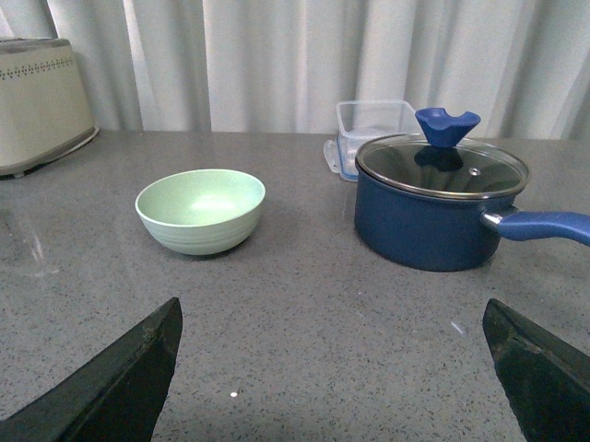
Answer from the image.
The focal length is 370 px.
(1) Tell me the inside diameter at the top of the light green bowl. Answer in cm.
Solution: 12.5 cm.
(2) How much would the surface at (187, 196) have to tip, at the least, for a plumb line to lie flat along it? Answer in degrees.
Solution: 20 deg.
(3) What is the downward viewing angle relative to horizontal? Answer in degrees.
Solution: 30 deg.
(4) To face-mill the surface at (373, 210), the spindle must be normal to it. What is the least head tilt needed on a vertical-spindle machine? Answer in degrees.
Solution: 87 deg.
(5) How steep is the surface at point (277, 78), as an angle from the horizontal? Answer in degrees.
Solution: 88 deg.
